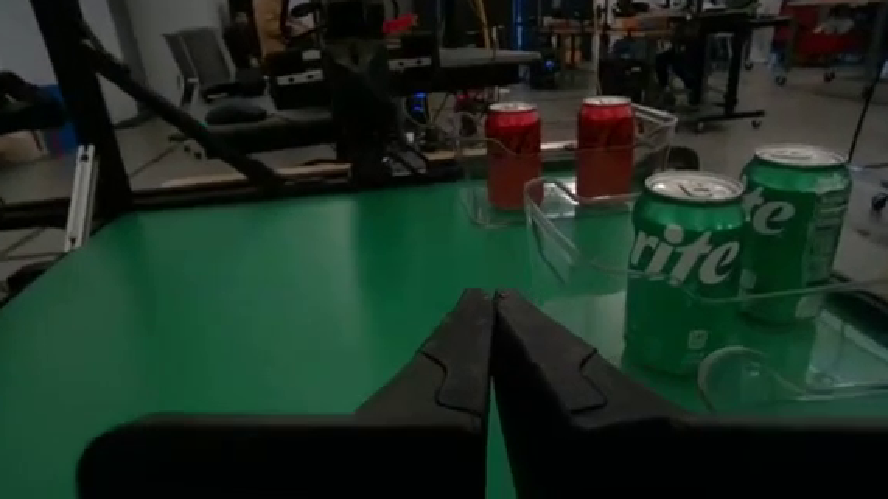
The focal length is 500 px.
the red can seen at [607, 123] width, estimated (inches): 2.4
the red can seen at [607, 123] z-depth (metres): 0.571
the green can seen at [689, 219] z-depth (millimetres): 296
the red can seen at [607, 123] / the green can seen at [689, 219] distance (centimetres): 30.0
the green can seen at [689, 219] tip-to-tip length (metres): 0.132
